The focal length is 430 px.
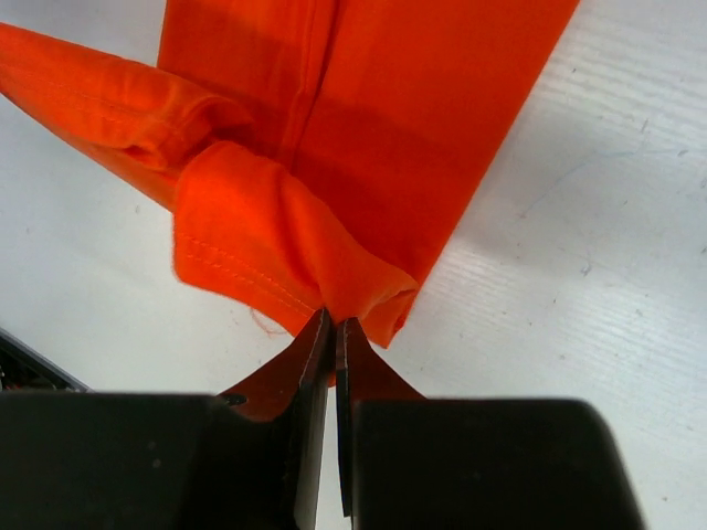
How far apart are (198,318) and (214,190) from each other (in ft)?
0.655

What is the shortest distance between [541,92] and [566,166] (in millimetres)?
36

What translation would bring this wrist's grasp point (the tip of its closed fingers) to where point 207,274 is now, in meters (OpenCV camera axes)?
(-0.050, -0.016, 0.015)

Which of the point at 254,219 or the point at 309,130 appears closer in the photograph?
the point at 254,219

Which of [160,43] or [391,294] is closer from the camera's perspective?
[391,294]

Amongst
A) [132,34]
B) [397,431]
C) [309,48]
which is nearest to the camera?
[397,431]

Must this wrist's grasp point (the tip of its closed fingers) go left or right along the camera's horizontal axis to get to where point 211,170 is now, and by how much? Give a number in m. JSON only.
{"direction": "left", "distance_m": 0.044}

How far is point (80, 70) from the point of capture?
16.8 centimetres

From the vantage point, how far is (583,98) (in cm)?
19.0

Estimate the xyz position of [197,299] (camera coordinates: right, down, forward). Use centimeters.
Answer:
(-11.7, 2.1, 32.2)

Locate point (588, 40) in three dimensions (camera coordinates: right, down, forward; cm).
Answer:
(10.0, -9.9, 18.3)

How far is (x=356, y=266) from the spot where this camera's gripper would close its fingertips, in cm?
2.0

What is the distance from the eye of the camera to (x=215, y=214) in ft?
0.504

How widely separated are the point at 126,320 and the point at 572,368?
33.7cm

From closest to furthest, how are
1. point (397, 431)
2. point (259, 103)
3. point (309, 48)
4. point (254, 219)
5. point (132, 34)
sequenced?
1. point (397, 431)
2. point (254, 219)
3. point (309, 48)
4. point (259, 103)
5. point (132, 34)

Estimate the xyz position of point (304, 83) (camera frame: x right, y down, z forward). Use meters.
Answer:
(-0.026, -0.099, 0.227)

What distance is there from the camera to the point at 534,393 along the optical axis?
239mm

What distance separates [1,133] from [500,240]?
40.5cm

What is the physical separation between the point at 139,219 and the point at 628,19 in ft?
1.036

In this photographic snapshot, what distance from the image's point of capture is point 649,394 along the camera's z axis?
0.214m

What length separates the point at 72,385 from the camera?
0.430 metres

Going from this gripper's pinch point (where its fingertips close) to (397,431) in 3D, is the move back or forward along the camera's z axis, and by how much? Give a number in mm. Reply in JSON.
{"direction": "back", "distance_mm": 118}

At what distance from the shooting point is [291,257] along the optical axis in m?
0.148

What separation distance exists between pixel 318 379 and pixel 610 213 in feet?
0.577

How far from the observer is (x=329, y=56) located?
0.728ft

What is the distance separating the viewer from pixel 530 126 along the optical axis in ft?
0.659

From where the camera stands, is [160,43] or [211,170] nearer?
[211,170]
